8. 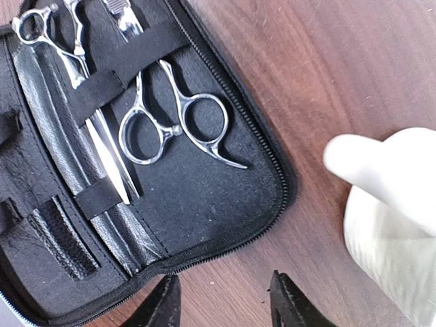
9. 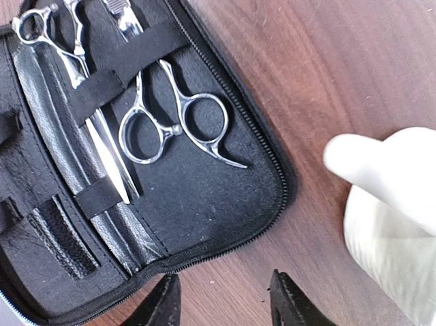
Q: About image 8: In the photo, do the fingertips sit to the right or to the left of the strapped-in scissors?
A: right
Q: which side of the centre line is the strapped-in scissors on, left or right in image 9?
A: left
